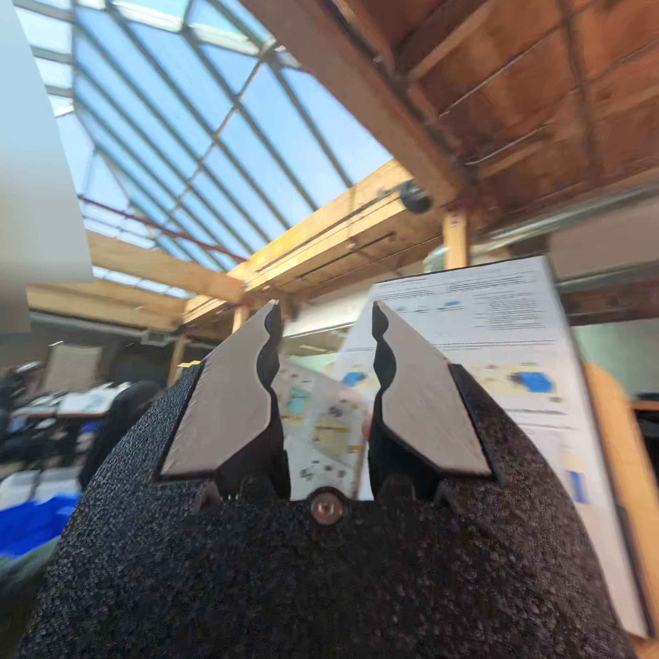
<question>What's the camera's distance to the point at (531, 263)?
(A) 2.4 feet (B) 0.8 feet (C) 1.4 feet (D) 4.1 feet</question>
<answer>C</answer>
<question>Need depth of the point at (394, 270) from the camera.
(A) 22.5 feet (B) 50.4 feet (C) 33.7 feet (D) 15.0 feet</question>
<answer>D</answer>
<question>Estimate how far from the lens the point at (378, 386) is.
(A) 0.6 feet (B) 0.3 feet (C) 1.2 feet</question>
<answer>C</answer>
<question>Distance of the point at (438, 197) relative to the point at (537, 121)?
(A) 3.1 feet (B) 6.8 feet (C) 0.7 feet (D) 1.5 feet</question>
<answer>A</answer>
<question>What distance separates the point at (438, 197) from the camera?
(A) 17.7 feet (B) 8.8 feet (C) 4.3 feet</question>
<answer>B</answer>
